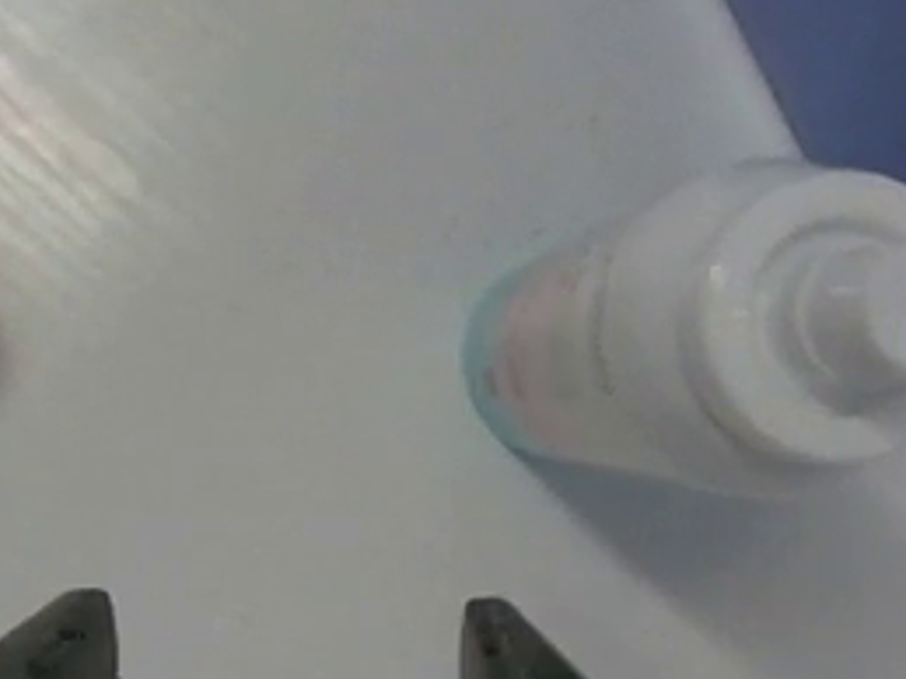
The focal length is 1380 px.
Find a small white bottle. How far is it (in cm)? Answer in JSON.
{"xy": [760, 337], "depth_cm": 15.3}
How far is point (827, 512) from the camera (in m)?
0.296
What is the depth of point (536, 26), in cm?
28.9
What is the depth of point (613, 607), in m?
0.294
